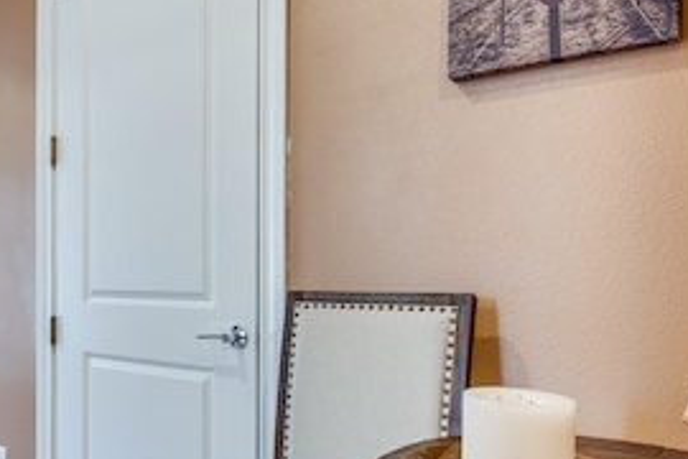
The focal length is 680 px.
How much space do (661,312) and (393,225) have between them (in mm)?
541

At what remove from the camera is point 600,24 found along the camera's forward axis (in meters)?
1.47

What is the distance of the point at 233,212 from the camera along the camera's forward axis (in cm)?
185

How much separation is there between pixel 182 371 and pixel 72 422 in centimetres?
54

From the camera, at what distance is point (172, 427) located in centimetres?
192

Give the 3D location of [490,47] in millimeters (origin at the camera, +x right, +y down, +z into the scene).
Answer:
(273, -368, 1557)

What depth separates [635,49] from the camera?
147 cm

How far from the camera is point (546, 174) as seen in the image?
1.52 meters

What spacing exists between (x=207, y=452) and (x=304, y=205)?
0.75 meters

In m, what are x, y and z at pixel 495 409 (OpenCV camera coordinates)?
(0.19, 0.24, 0.96)

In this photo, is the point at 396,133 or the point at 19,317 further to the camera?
the point at 19,317

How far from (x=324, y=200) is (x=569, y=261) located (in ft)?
1.85

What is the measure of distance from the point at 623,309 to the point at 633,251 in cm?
11

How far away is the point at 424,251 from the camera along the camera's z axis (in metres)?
1.62

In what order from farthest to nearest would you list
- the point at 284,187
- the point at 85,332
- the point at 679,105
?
the point at 85,332, the point at 284,187, the point at 679,105

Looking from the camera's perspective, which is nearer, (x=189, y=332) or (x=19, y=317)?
(x=189, y=332)

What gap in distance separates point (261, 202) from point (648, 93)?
0.86 m

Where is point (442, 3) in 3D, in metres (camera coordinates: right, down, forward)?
(0.19, -0.49, 1.64)

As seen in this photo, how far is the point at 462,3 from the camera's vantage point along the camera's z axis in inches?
62.6

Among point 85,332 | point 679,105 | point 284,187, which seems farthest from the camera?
point 85,332

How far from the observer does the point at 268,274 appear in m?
1.80

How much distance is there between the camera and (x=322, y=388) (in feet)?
4.86

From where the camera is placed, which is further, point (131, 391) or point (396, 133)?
point (131, 391)
